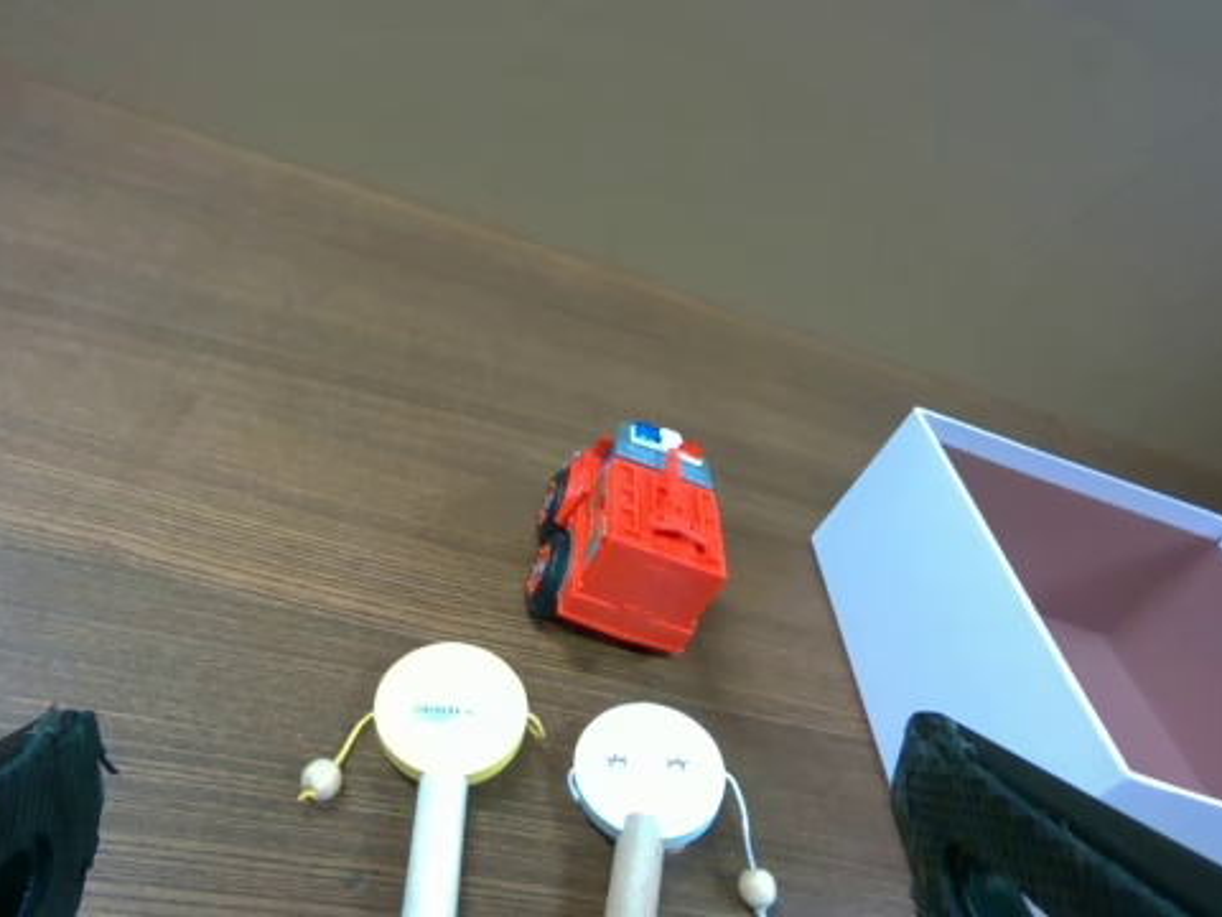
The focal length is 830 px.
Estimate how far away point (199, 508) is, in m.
0.32
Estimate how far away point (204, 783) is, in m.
0.24
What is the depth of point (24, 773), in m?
0.08
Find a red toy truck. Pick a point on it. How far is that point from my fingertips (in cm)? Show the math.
Where the fingertips would meet: pixel (494, 752), depth ≈ 9.5 cm
Red toy truck: pixel (630, 574), depth ≈ 28.8 cm
Forward = object depth - fingertip depth = 28.8 - 9.5 = 19.3 cm
Right of the fingertips ≈ 4.5 cm
Down from the fingertips ≈ 0.6 cm
Total distance = √(forward² + right² + down²) = √(19.3² + 4.5² + 0.6²) = 19.8 cm
